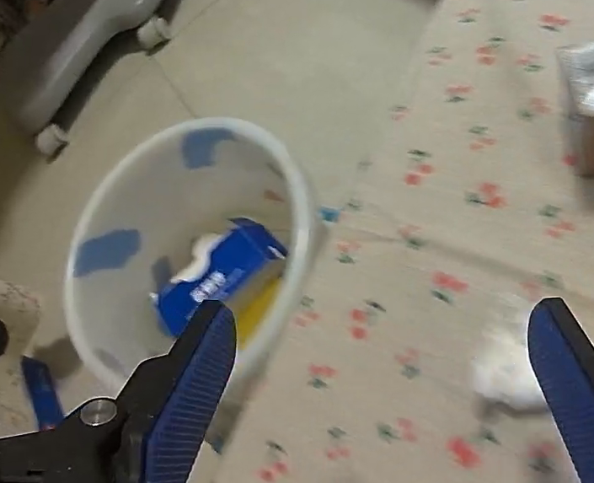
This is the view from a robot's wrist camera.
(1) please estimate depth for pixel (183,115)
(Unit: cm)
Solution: 84.8 centimetres or so.
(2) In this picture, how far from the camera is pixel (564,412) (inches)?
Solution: About 3.4 inches.
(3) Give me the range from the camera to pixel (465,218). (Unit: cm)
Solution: Maybe 21.9 centimetres.
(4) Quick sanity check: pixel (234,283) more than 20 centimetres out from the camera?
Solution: Yep.
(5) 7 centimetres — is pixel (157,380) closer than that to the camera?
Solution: Nope.
